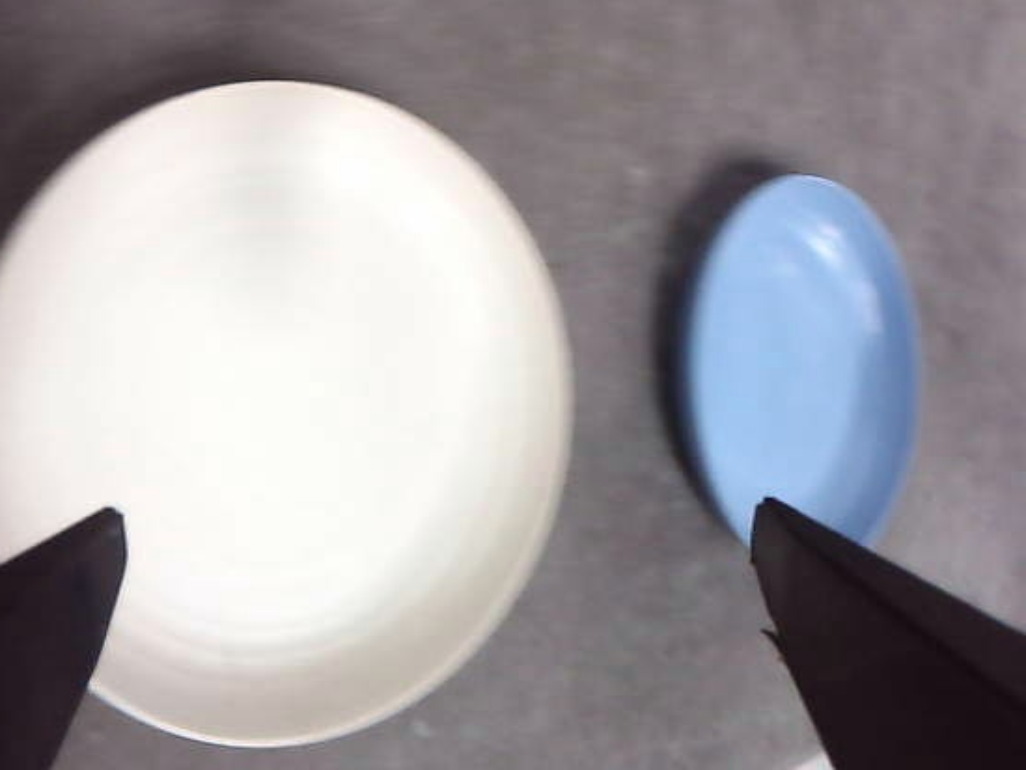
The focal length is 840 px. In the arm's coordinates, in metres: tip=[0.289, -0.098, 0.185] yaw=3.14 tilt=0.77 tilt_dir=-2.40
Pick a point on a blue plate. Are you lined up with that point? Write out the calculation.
Blue plate: pixel (803, 351)
Spot straight below the gripper: (134, 484)
Offset right in the image ≈ 0.337 m
Offset up in the image ≈ 0.056 m
Image right, in the arm's axes = (cos(yaw), sin(yaw)) = (cos(3.14), sin(3.14)) = (-1.000, 0.002)
Image up, in the arm's axes = (-sin(yaw), cos(yaw)) = (-0.002, -1.000)
Move = offset right · image right + offset up · image up = 0.337 · (-1.000, 0.002) + 0.056 · (-0.002, -1.000) = (-0.337, -0.055) m
New position = tip + move = (0.289, -0.098) + (-0.337, -0.055) = (-0.048, -0.153) m
Distance to move = √((-0.337)² + (-0.055)²) = 0.341 m
Lined up (within 0.02 m)? 0.341 ≥ 0.02, so no
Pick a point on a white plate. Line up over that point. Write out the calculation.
White plate: pixel (265, 407)
Spot straight below the gripper: (134, 484)
Offset right in the image ≈ 0.041 m
Offset up in the image ≈ 0.023 m
Image right, in the arm's axes = (cos(yaw), sin(yaw)) = (cos(3.14), sin(3.14)) = (-1.000, 0.002)
Image up, in the arm's axes = (-sin(yaw), cos(yaw)) = (-0.002, -1.000)
Move = offset right · image right + offset up · image up = 0.041 · (-1.000, 0.002) + 0.023 · (-0.002, -1.000) = (-0.041, -0.023) m
New position = tip + move = (0.289, -0.098) + (-0.041, -0.023) = (0.248, -0.121) m
Distance to move = √((-0.041)² + (-0.023)²) = 0.047 m
Lined up before moving (within 0.02 m)? 0.047 ≥ 0.02, so no
